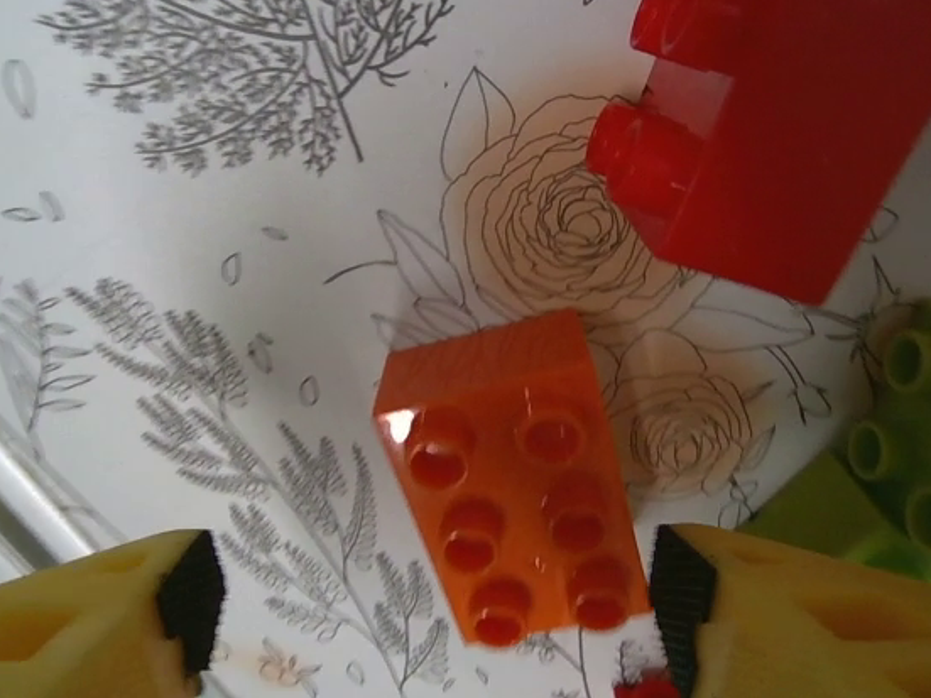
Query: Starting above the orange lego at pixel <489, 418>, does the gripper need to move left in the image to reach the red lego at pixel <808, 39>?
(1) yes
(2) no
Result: 2
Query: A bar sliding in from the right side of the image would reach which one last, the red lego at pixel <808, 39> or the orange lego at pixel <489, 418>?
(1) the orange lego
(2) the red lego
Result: 1
